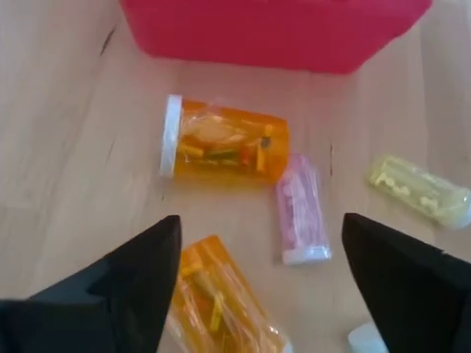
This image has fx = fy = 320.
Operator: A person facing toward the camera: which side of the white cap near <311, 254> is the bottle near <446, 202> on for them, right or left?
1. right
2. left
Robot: 2
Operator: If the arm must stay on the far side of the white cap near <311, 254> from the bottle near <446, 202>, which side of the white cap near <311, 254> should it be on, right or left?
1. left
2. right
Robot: 1
